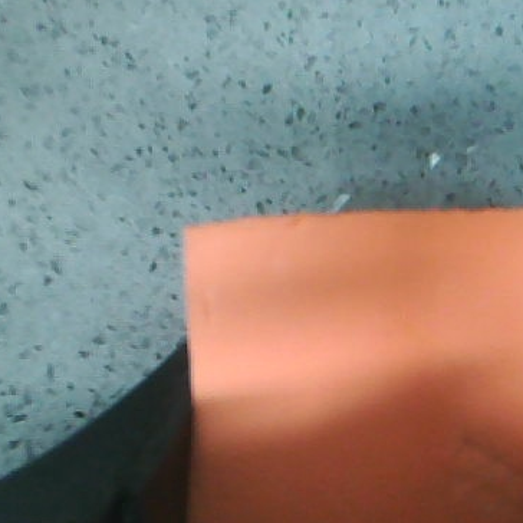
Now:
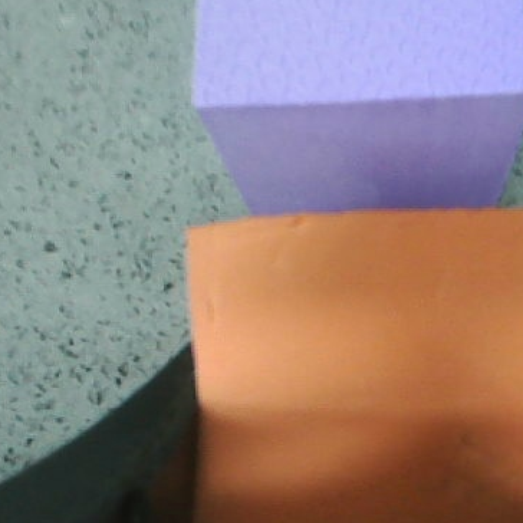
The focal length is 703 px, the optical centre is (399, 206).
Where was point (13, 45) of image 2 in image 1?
out of view
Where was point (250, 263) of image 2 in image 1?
moved
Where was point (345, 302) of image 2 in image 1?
moved
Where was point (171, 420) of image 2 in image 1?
on the gripper
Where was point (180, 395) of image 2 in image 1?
on the gripper
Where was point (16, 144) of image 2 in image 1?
out of view
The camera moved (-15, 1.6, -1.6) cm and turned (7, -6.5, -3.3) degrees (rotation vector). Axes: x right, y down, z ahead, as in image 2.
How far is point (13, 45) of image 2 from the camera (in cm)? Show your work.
Match in image 1: out of view, so can't triangulate
Depth by eye ≈ 19.5 cm
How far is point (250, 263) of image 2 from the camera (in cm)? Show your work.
Match in image 1: it moved, so can't triangulate
Depth by eye ≈ 9.0 cm
